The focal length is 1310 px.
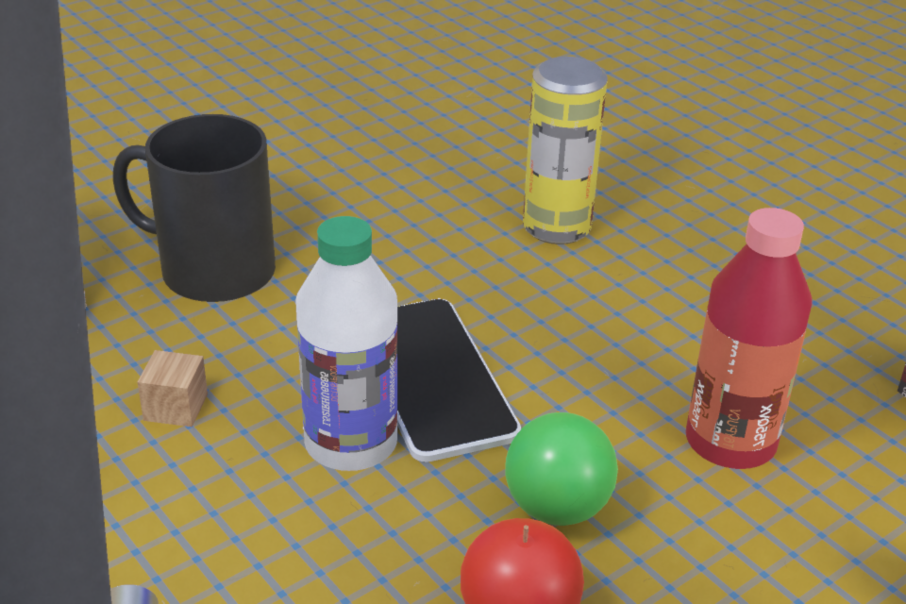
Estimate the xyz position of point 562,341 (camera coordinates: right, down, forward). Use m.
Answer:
(0.075, 0.027, 0.896)

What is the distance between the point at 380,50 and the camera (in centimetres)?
124.2

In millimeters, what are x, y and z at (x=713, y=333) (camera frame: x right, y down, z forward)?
(151, 18, 759)

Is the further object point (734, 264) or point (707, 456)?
point (707, 456)

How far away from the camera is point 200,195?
34.16 inches

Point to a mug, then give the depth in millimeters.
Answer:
[207,208], 874 millimeters

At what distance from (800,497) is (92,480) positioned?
0.527 m

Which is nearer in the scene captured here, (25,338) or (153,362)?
(25,338)

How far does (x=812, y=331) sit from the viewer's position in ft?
2.988

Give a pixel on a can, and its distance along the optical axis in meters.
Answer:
(563, 148), 0.934 meters

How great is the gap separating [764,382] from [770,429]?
0.138ft

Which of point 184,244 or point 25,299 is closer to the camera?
point 25,299

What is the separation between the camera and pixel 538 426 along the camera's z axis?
737mm

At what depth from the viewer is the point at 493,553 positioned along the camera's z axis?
26.23 inches

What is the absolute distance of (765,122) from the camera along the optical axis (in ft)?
3.768

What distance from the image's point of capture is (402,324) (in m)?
0.893

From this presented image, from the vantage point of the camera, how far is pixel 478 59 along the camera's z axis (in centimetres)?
123.1

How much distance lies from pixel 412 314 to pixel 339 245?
7.89 inches

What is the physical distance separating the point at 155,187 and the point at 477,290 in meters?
0.236
